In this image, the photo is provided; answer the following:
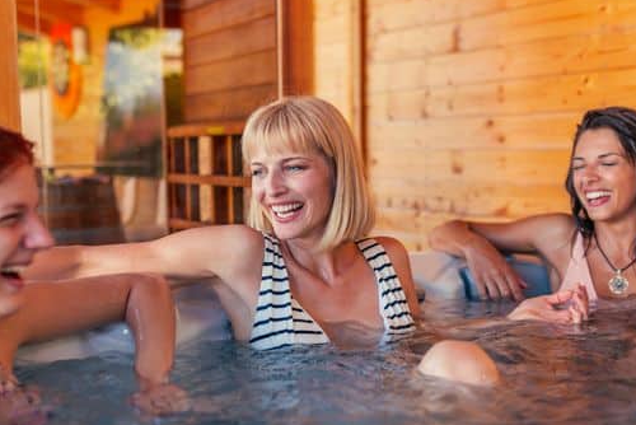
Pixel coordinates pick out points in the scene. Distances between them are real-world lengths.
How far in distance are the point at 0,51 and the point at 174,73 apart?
179 cm

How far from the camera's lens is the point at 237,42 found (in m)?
4.22

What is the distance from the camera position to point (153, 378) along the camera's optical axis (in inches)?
73.3

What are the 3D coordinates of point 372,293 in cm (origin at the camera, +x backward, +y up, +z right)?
(-234, -22, 14)

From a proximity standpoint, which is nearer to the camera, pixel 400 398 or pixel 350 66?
pixel 400 398

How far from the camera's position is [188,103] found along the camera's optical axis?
457 centimetres

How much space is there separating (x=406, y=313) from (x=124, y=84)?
2.89m

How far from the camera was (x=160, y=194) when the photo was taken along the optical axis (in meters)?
4.57

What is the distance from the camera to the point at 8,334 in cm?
172

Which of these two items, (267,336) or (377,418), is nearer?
(377,418)

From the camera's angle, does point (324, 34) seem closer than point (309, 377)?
No

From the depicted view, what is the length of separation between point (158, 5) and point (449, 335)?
2.87m

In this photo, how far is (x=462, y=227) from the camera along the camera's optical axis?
306cm

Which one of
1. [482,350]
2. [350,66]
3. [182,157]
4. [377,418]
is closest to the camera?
[377,418]

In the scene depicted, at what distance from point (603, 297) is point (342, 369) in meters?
1.15

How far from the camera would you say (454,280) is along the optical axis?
3.01 m

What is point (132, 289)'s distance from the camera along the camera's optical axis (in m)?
1.95

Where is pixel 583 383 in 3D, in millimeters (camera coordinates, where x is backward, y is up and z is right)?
(-1948, -381, 590)

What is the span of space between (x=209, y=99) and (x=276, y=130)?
242 cm

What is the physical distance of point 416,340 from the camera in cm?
232

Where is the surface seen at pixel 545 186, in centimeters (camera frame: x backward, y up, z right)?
(-492, 14, 126)

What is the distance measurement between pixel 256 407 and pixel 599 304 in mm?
1399

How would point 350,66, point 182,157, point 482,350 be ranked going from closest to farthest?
point 482,350
point 182,157
point 350,66
